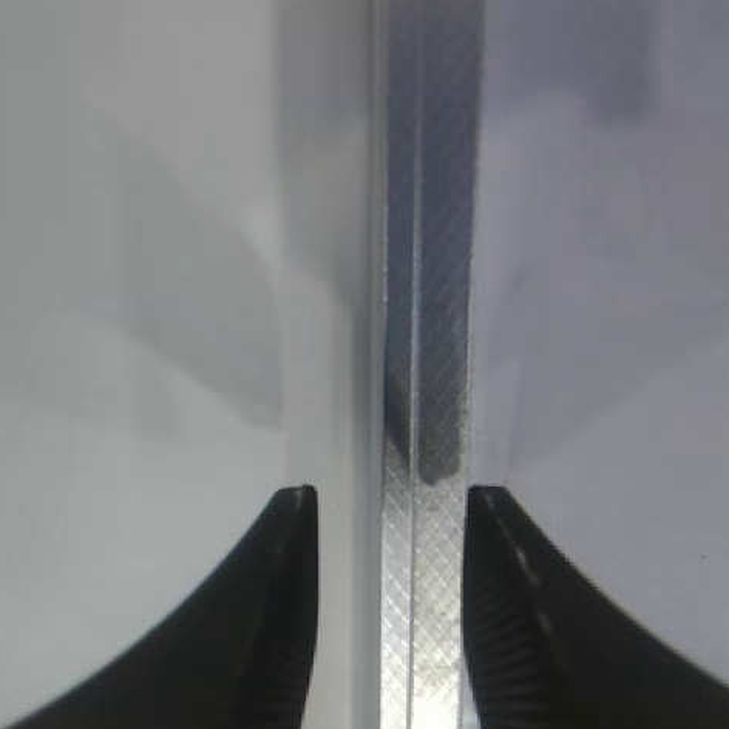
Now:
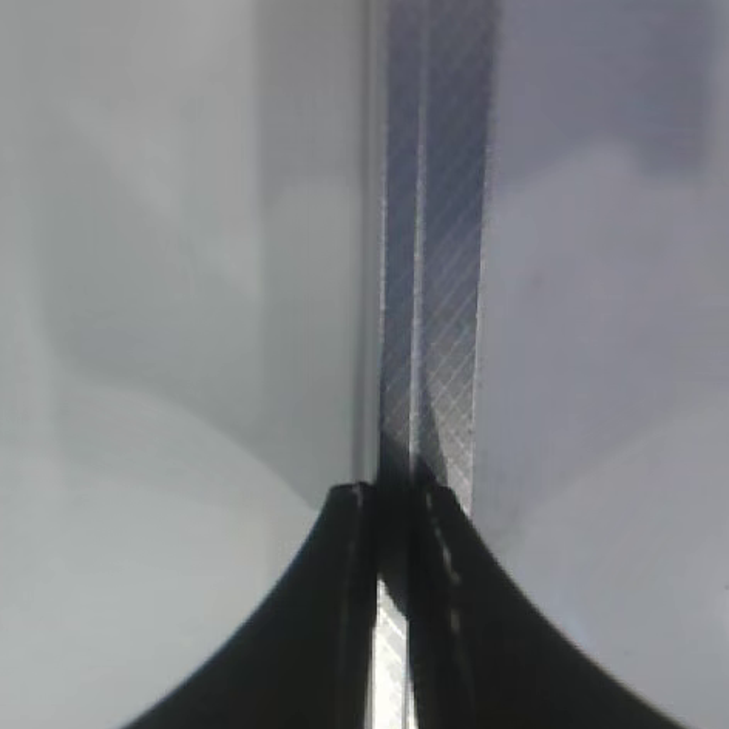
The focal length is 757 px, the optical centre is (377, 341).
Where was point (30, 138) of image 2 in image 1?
[84, 157]
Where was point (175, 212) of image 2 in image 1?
[206, 220]
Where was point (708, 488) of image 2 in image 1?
[684, 466]
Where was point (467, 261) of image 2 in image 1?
[461, 261]
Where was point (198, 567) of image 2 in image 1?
[225, 538]
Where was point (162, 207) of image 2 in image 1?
[196, 216]
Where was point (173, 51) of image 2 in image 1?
[206, 82]
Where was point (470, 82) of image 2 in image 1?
[461, 105]
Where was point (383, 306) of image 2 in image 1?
[388, 300]
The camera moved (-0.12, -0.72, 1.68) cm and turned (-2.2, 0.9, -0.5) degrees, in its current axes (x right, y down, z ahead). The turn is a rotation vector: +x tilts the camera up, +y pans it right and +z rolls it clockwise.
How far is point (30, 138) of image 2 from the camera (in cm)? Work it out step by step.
In image 1: (84, 157)
Lens distortion: small
Without the rotation = (84, 157) rotated by (2.2, -0.9, 0.5) degrees = (69, 122)
Shift in x = 69 - 30 = 39 px
Pixels from centre = 69 - 377 = -308 px
Depth = (focal length * move right - pixels from centre * move ahead) / shift = (757 * (-0.12) - (-308) * 1.68) / 39 = (-90.84 - (-517.44)) / 39 = 426.6 / 39 = 10.9 cm
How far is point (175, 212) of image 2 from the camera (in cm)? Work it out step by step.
In image 1: (206, 220)
Lens distortion: small
Without the rotation = (206, 220) rotated by (2.2, -0.9, 0.5) degrees = (193, 188)
Shift in y = 188 - 212 = -24 px
Pixels from centre = 188 - 341 = -153 px
Depth = (focal length * move down - pixels from centre * move ahead) / shift = (757 * (-0.72) - (-153) * 1.68) / (-24) = (-545.04 - (-257.04)) / (-24) = -288 / (-24) = 12.0 cm
